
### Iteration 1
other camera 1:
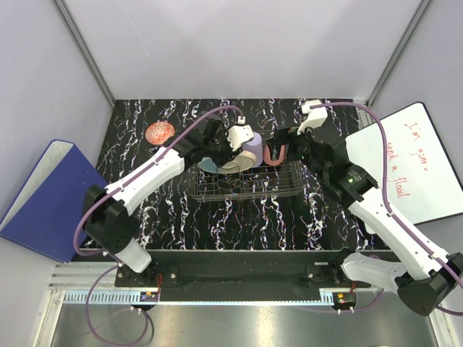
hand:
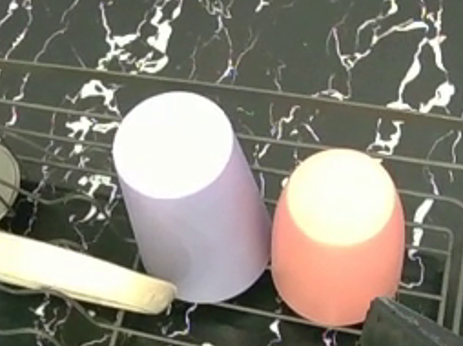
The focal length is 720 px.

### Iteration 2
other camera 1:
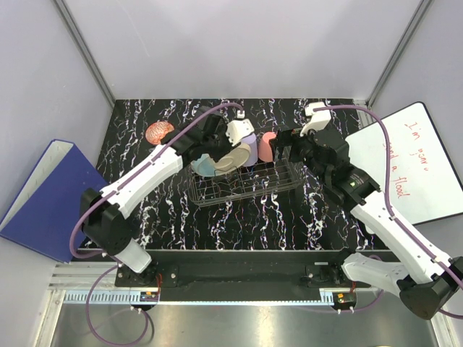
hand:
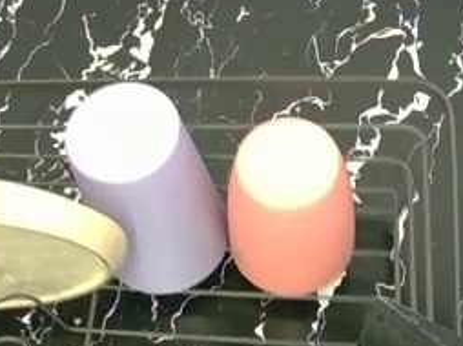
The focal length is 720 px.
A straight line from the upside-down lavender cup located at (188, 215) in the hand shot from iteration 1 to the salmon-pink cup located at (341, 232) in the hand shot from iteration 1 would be 0.075 m long.
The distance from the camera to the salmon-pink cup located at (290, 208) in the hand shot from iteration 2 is 0.359 m.
